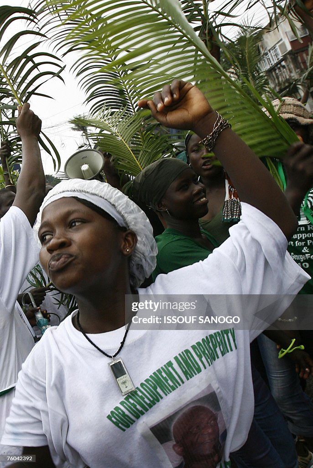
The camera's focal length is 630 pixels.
1. Distance of point (x=200, y=273) from camera < 70 cm? Return a boolean.
false
2. Estimate depth: the black cord necklace. Use a full sentence.
From where the picture was taken, the black cord necklace is about 114.6 cm away.
3. Measure the beaded bracelet seen at (x=215, y=133) to the white headscarf seen at (x=117, y=212), straight line. Use a full sentence.
Between the beaded bracelet seen at (x=215, y=133) and the white headscarf seen at (x=117, y=212), the distance is 26.6 cm.
4. Where along the depth axis is the white headscarf, counting from the camera? Use a full sentence.
The white headscarf appears at a camera distance of 128.6 cm.
5. Pick the nearer of point (x=31, y=195) and point (x=91, y=253). Use a full sentence.
From the camera's viewpoint, the closer of point (x=31, y=195) and point (x=91, y=253) is point (x=91, y=253).
6. How far into the scene is the beaded bracelet seen at (x=215, y=133), counting from the camera? Use a full sentence.
The estimated depth of the beaded bracelet seen at (x=215, y=133) from the camera is 116.4 cm.
